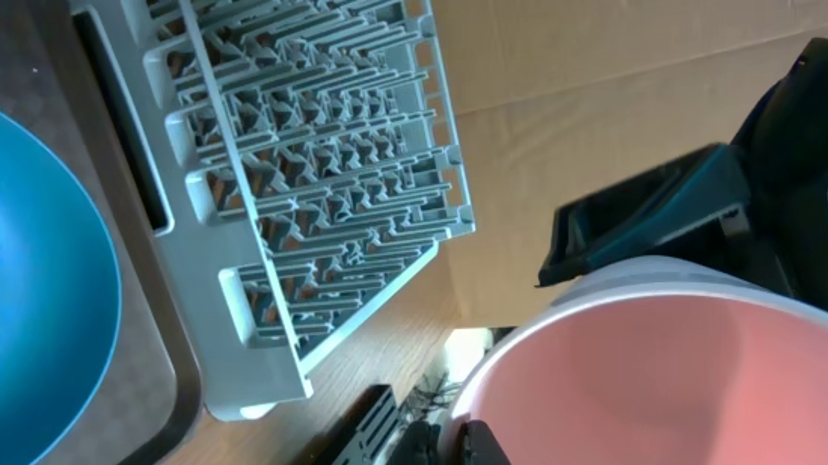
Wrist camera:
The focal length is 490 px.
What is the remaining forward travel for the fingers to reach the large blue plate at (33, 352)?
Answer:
Roughly 15.9 centimetres.
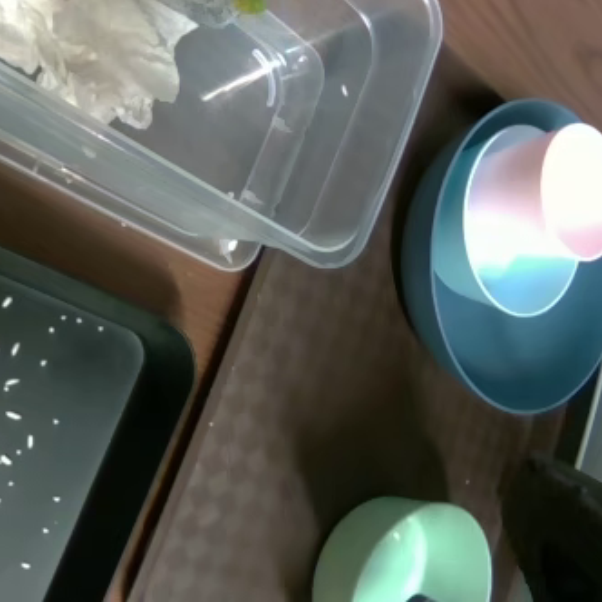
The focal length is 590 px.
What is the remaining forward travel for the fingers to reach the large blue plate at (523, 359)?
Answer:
Roughly 27.5 centimetres.
